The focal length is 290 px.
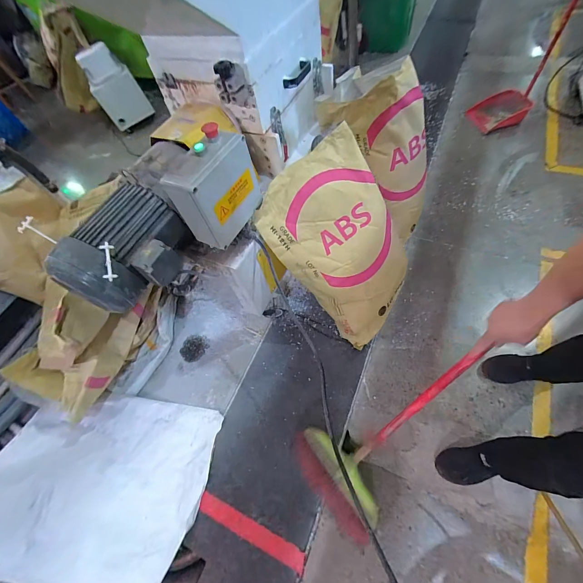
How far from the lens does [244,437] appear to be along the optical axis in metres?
1.003

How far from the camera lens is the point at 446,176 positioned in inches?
58.43

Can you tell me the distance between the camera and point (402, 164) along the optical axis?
1021 mm

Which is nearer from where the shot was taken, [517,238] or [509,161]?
[517,238]

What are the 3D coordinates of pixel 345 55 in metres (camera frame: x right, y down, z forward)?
(0.401, -1.760, 2.152)

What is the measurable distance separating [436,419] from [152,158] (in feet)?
3.818

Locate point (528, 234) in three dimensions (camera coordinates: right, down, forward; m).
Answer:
(1.038, -0.251, 1.262)

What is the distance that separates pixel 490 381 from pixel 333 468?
62.0cm

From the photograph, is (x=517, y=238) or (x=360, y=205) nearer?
(x=360, y=205)

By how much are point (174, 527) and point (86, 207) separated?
45.40 inches

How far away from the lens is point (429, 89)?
6.079 ft

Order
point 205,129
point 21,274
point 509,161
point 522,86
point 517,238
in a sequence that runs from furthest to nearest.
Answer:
point 522,86
point 509,161
point 517,238
point 21,274
point 205,129

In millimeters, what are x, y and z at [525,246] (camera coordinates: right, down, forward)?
(999, -193, 1231)

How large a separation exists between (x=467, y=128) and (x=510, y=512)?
1765 millimetres

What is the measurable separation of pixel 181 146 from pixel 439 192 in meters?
1.245

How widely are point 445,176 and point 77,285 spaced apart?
1626 millimetres

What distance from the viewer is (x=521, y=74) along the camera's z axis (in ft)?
5.732

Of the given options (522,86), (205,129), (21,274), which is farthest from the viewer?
(522,86)

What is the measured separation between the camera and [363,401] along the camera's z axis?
103.7 cm

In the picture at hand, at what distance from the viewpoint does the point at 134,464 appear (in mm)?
983

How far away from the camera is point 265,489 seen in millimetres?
933

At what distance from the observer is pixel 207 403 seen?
107.7 centimetres

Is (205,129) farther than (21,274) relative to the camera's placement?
No
